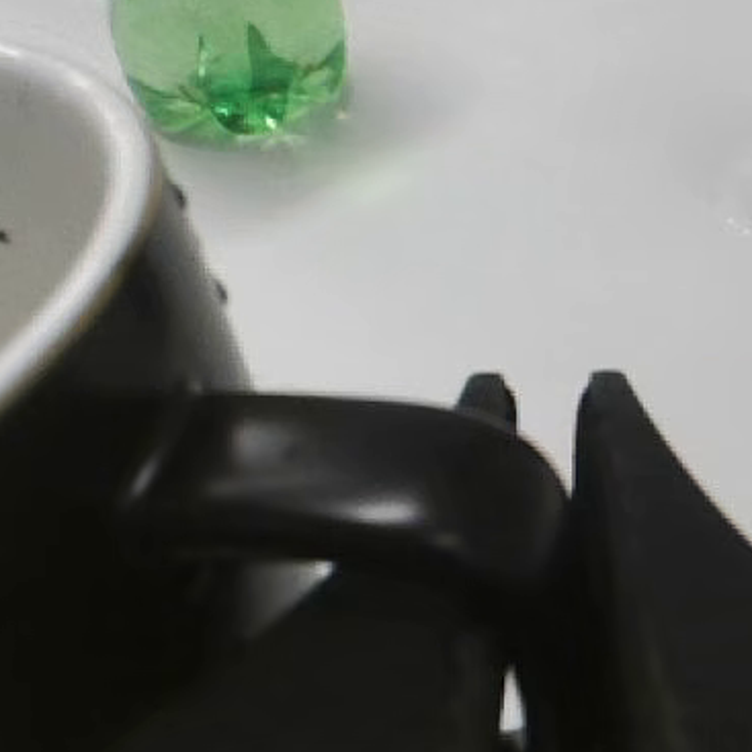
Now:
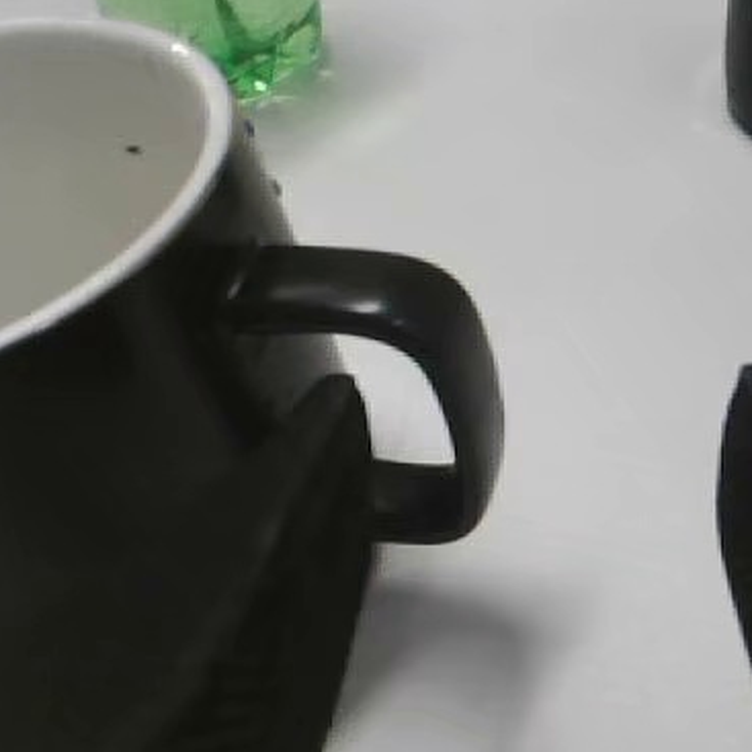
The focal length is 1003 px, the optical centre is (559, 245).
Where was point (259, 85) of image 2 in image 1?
[269, 121]
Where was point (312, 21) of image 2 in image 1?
[333, 62]
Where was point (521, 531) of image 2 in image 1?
hidden
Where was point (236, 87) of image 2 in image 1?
[245, 122]
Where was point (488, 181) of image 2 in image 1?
[495, 260]
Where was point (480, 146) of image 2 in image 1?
[493, 219]
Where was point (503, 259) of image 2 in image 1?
[497, 354]
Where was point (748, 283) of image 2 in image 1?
out of view
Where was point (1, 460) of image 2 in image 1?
out of view
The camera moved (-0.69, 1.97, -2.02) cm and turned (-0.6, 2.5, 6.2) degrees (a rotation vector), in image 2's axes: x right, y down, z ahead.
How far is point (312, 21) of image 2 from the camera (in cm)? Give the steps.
In image 1: (333, 62)
Lens distortion: small
Without the rotation = (333, 62) rotated by (0.6, -2.5, -6.2) degrees = (267, 77)
Parallax in y = 77 - 21 = 56 px
Pixels from centre = 77 - 245 = -168 px
Depth = (focal length × move down - pixels from centre × move ahead) / parallax = (1003 × 1.97 - (-168) × (-2.02)) / 56 = (1975.91 - 339.36) / 56 = 1636.55 / 56 = 29.2 cm
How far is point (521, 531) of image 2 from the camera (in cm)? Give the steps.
In image 1: hidden, so can't triangulate
Estimated depth ≈ 18.1 cm
